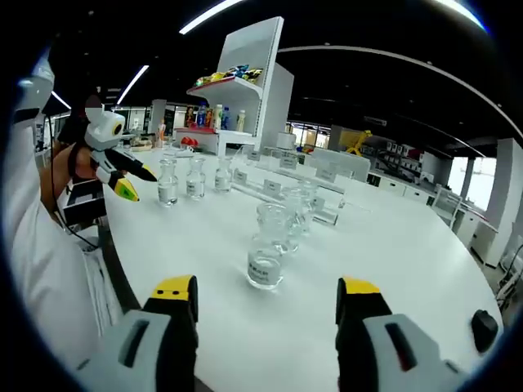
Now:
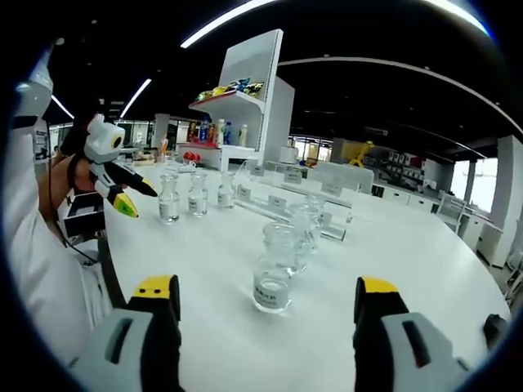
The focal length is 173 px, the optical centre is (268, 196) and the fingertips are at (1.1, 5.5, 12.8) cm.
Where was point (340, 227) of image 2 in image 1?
[332, 212]
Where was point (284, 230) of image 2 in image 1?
[276, 209]
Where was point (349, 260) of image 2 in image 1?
[340, 244]
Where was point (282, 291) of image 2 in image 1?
[274, 269]
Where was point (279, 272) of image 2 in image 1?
[271, 250]
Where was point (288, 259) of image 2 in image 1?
[280, 237]
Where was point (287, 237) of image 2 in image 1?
[279, 215]
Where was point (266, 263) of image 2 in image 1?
[260, 241]
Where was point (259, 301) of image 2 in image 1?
[252, 277]
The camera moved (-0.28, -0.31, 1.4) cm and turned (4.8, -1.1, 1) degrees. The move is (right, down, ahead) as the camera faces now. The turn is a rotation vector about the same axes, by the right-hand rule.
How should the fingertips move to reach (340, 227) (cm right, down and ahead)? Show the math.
Same point in image 1: (332, 212)
Lens distortion: small
With the camera's turn undone = (332, 212) rotated by (-4.8, 1.1, -1) degrees = (337, 226)
Disparity in x = 337 - 340 = -3 px, too small to triangulate
Depth ≈ 33.9 cm
Right of the camera ≈ 15.2 cm
Down from the camera ≈ 6.5 cm
Offset = (right, down, depth) - fingertips = (15.2, 6.5, 33.9) - (1.1, 5.5, 12.8) = (14.1, 1.0, 21.1) cm
Between the fingers? no
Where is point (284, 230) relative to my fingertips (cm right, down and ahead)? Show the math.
Same point in image 1: (276, 209)
Lens distortion: small
With the camera's turn undone = (276, 209) rotated by (-4.8, 1.1, -1) degrees = (280, 224)
Disparity in y = 224 - 230 = -6 px, too small to triangulate
Depth ≈ 14.7 cm
Right of the camera = (x - centre x) * depth / focal length = (284 - 268) * 14.7 / 173 = 1.4 cm
Down from the camera = (y - centre y) * depth / focal length = (230 - 196) * 14.7 / 173 = 2.9 cm
Offset = (right, down, depth) - fingertips = (1.4, 2.9, 14.7) - (1.1, 5.5, 12.8) = (0.3, -2.6, 1.9) cm
Between the fingers? no
